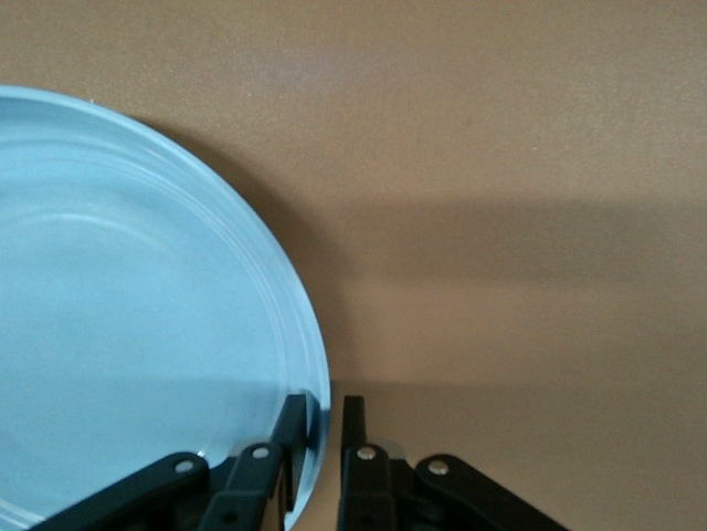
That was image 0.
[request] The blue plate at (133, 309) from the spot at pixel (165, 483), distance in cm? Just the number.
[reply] 7.6
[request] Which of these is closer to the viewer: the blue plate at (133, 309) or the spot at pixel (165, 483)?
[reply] spot at pixel (165, 483)
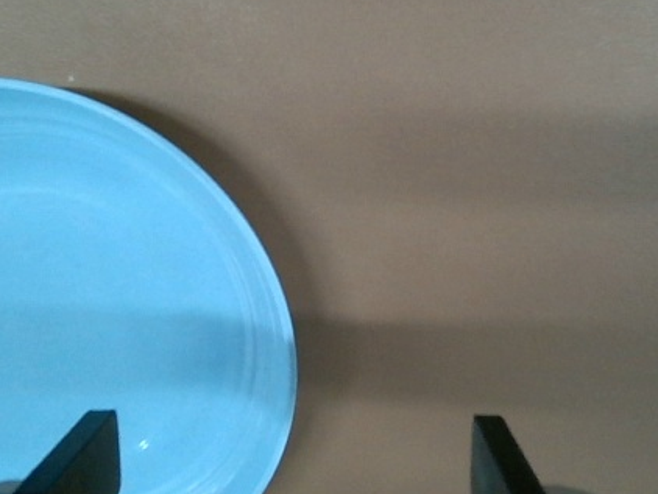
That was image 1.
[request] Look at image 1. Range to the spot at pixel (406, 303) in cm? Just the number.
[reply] 23.1
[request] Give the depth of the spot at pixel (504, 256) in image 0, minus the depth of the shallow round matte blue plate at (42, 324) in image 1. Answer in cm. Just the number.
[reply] -7.7
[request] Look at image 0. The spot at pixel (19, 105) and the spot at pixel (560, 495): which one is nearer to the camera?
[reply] spot at pixel (19, 105)
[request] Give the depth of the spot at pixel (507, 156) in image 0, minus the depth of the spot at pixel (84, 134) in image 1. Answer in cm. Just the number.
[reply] -5.6
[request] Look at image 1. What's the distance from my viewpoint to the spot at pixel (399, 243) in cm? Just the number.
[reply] 22.5
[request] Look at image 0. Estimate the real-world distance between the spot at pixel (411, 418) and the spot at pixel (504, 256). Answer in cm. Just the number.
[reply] 7.5
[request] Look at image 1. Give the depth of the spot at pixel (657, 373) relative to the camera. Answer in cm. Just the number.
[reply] 23.6
